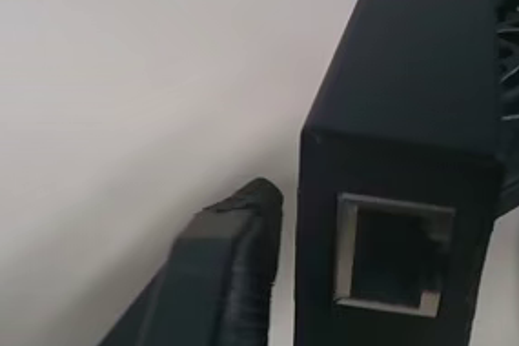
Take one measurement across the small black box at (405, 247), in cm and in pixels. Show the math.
True size ≈ 2.3 cm
Endpoints: (298, 231), (483, 260)
Size in pixels = sqrt((483 - 298)^2 + (260 - 231)^2) = 187 px
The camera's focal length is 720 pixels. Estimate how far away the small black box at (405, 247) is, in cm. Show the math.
Distance from the camera = focal length * true size / size in pixels = 720 * 2.3 / 187 = 8.9 cm
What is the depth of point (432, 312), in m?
0.09
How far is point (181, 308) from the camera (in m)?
0.07
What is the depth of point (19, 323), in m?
0.19
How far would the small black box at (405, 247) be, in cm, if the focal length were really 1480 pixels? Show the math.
Distance from the camera = focal length * true size / size in pixels = 1480 * 2.3 / 187 = 18.2 cm
